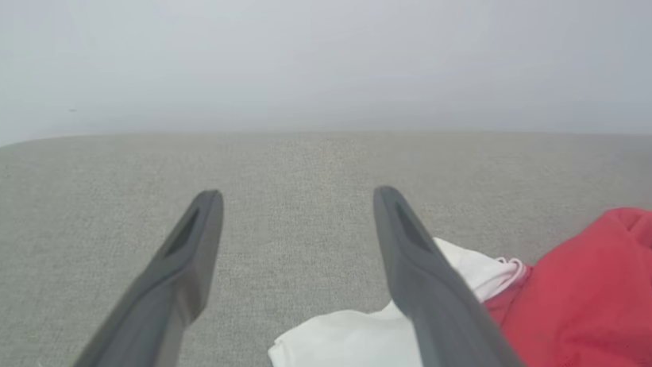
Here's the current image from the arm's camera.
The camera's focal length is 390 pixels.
Input: Length of the straight line joining the spot at [15, 337] and the spot at [645, 319]?
[A] 77.8 cm
[B] 17.4 cm
[C] 36.8 cm
Output: C
Input: Length of the straight line joining the spot at [592, 113] and the spot at [44, 295]?
[A] 79.0 cm
[B] 46.4 cm
[C] 134.6 cm
Output: A
Input: Length of the straight line joining the spot at [614, 183] and the spot at [74, 212]?
[A] 49.8 cm
[B] 84.1 cm
Output: A
Input: The spot at [592, 113] is how far from the camera?
[A] 66.4 cm
[B] 32.0 cm
Output: A
Input: How far back from the spot at [74, 212] is the spot at [72, 130] along the optical axis?
[A] 29.0 cm
[B] 44.1 cm
Output: A
